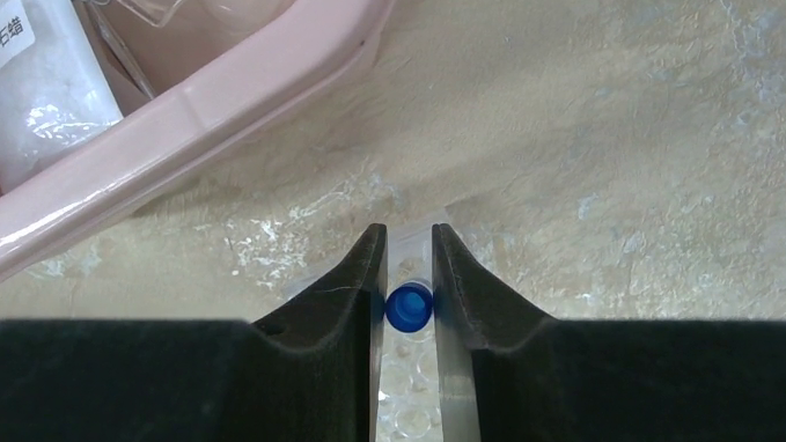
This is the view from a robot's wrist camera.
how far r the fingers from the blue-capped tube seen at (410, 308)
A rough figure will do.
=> 0.02 meters
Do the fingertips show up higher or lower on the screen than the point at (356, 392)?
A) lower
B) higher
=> B
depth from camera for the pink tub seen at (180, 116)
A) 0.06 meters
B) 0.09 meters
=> B
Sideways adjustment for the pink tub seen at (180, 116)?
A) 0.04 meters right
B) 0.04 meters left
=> B
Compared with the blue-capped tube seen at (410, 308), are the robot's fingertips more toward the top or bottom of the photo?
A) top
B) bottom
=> A
